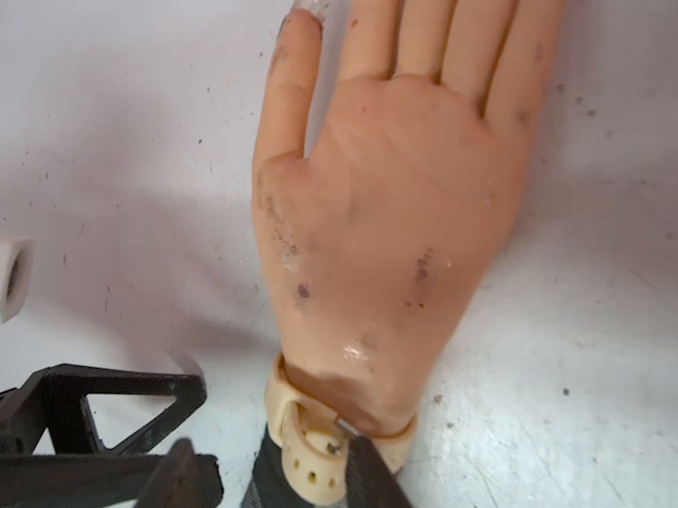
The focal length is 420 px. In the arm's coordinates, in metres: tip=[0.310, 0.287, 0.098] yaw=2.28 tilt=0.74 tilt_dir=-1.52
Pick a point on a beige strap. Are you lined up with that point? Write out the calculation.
Beige strap: at (308, 434)
Spot straight below the gripper: (373, 389)
Error right in the picture ≈ -0.018 m
Error up in the picture ≈ -0.016 m
Picture right, in the arm's axes = (cos(yaw), sin(yaw)) = (cos(2.28), sin(2.28)) = (-0.651, 0.759)
Picture up, in the arm's axes = (-sin(yaw), cos(yaw)) = (-0.759, -0.651)
Move = error right × picture right + error up × picture up = -0.018 × (-0.651, 0.759) + (-0.016) × (-0.759, -0.651) = (0.024, -0.003) m
New position = tip + move = (0.310, 0.287) + (0.024, -0.003) = (0.334, 0.284) m
Distance to move = √(0.024² + (-0.003)²) = 0.024 m
Lined up (within 0.02 m)? 0.024 ≥ 0.02, so no
